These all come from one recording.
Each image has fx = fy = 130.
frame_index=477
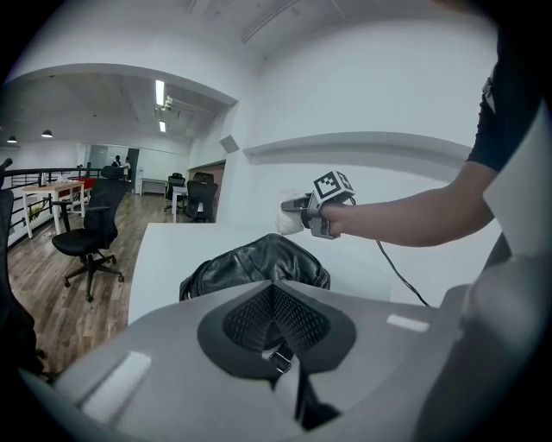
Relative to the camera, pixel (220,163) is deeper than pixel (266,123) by 112 cm.
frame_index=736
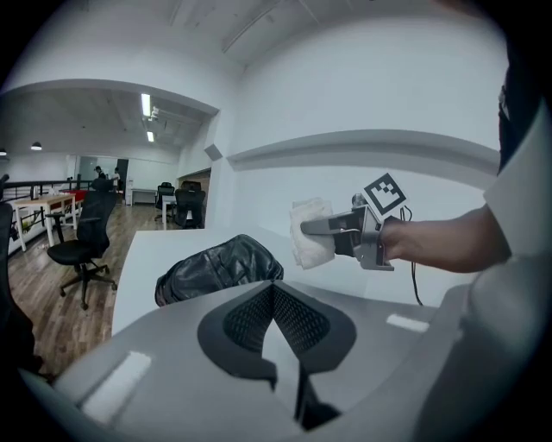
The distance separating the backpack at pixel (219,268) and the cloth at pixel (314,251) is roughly 29 cm.
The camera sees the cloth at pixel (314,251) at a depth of 24 cm.
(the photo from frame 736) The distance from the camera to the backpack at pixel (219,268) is 37 cm.
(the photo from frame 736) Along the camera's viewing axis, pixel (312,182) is 92 cm out.
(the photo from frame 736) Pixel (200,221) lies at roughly 228 cm from the camera.
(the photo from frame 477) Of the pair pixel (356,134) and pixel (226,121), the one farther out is pixel (226,121).
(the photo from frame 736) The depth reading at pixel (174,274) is 31 cm.
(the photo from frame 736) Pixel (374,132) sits 51 cm from the camera.
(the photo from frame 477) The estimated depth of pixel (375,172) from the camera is 66 cm.
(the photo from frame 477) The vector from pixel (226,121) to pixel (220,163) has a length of 94 cm.
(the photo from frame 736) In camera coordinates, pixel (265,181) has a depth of 126 cm.
